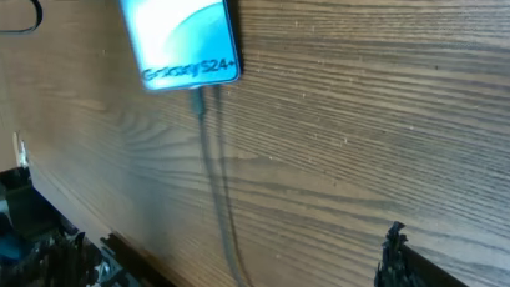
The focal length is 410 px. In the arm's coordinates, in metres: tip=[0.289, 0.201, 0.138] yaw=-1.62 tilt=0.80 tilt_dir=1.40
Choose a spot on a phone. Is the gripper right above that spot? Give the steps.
Phone: at (172, 1)
Spot straight below the gripper: (461, 113)
Offset right in the image: about -0.190 m
Offset up in the image: about 0.043 m
Image right, in the arm's axes = (cos(yaw), sin(yaw)) = (cos(-1.62), sin(-1.62)) = (-0.049, -0.999)
Image up, in the arm's axes = (-sin(yaw), cos(yaw)) = (0.999, -0.049)
Move = offset right * image right + offset up * image up = -0.190 * (-0.049, -0.999) + 0.043 * (0.999, -0.049) = (0.052, 0.188) m
Goal = tip + move = (0.289, 0.201) + (0.052, 0.188) = (0.341, 0.389) m
Distance to move = sqrt(0.052^2 + 0.188^2) = 0.195 m
Lined up (within 0.02 m)? 0.195 >= 0.02, so no
